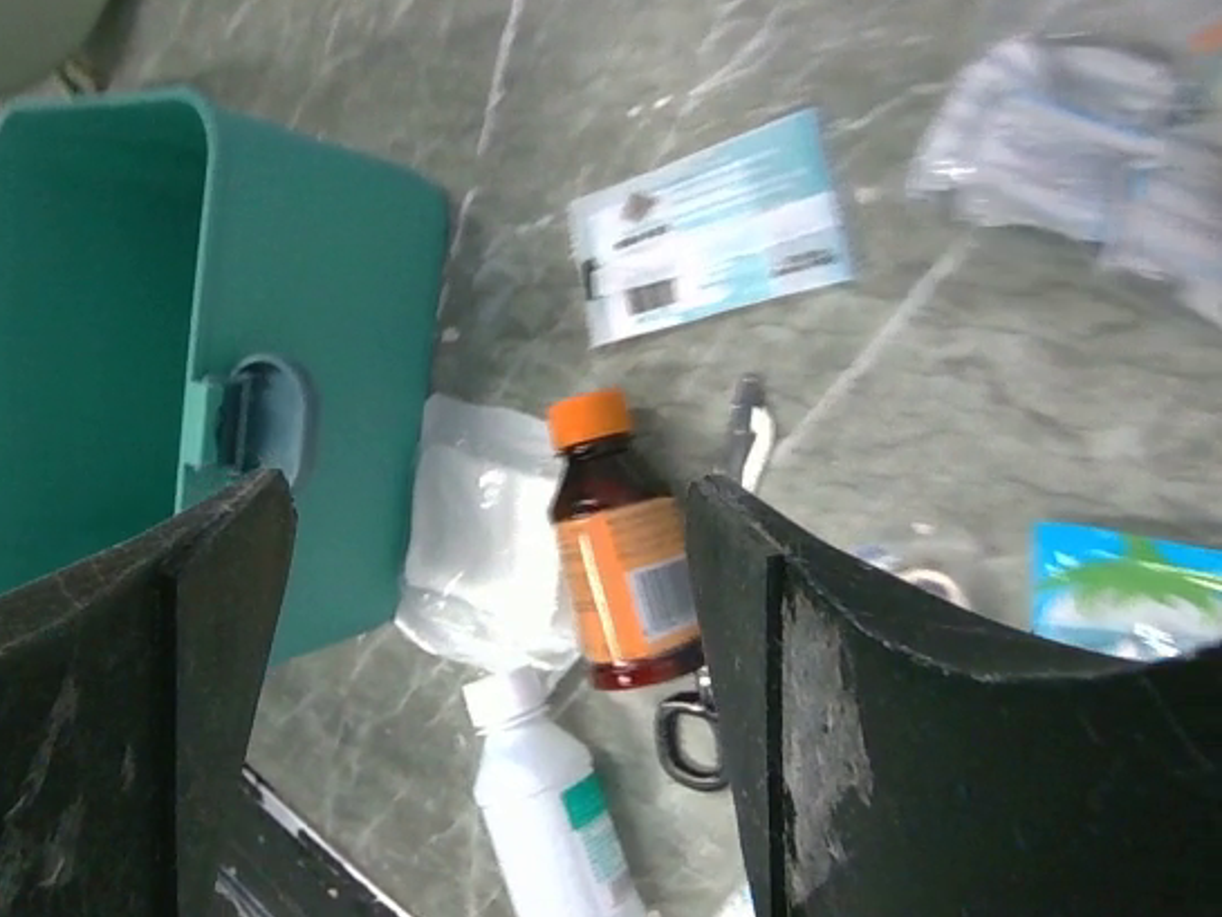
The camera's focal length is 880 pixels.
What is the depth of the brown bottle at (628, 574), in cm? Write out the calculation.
Real size ≈ 9.7 cm
Opposite edges: (588, 393), (653, 682)
Size in the image = √((653 − 588)² + (682 − 393)²) = 296 px
Distance = focal length × real size / size in the image = 880 × 9.7 / 296 = 28.8 cm
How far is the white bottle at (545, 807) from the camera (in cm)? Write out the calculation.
Real size ≈ 4.4 cm
Opposite edges: (487, 828), (601, 788)
Size in the image = √((601 − 487)² + (828 − 788)²) = 121 px
Distance = focal length × real size / size in the image = 880 × 4.4 / 121 = 32.0 cm
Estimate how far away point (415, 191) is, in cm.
36.3
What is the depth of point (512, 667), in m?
0.364
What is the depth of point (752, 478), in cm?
30.6
